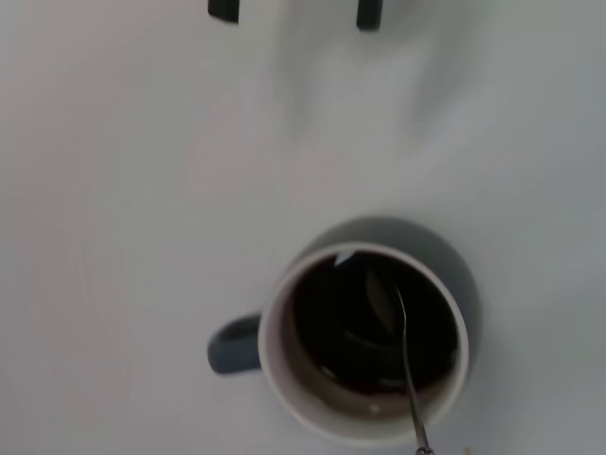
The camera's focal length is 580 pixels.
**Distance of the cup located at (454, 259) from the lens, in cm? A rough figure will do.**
It's about 28 centimetres away.

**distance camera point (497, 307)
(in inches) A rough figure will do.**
Maybe 11 inches.

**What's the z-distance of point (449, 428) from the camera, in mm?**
About 294 millimetres from the camera.

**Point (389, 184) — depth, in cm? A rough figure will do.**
Around 29 centimetres.

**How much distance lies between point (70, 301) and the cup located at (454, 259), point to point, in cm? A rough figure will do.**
I get 22 centimetres.

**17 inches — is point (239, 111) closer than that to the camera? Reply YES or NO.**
YES

